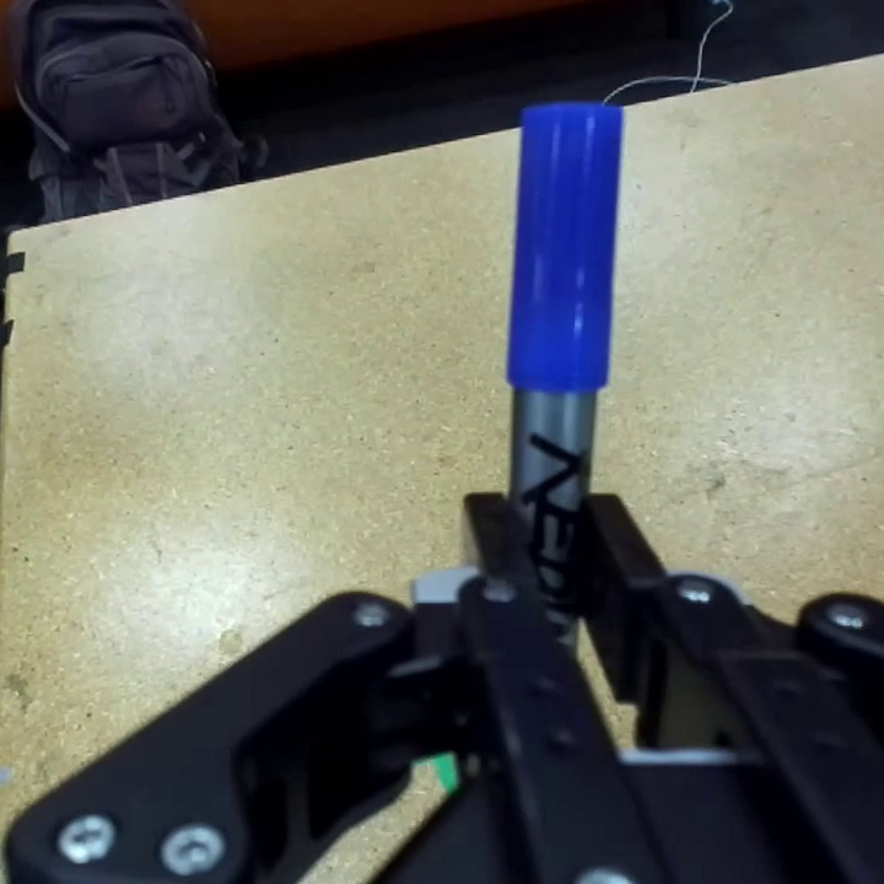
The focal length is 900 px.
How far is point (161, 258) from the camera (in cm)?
54.4
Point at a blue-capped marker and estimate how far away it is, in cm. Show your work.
Pixel: (570, 133)
Edge pixels: (507, 369), (606, 374)
Apparent size = sqrt((606 - 507)**2 + (374 - 369)**2) = 99 px
Real size ~ 1.8 cm
Depth = focal length * real size / apparent size = 900 * 1.8 / 99 = 16.4 cm
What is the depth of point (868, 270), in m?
0.496
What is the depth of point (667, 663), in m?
0.119
